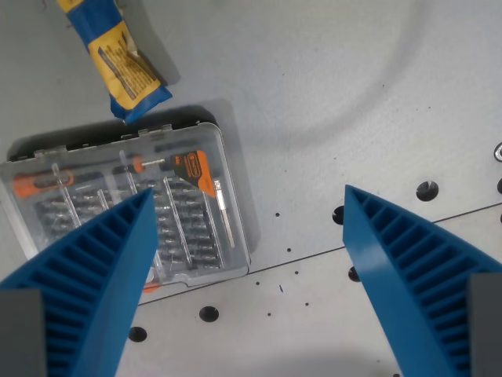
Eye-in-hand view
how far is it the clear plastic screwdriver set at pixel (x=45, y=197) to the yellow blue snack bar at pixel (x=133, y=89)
11.3 centimeters
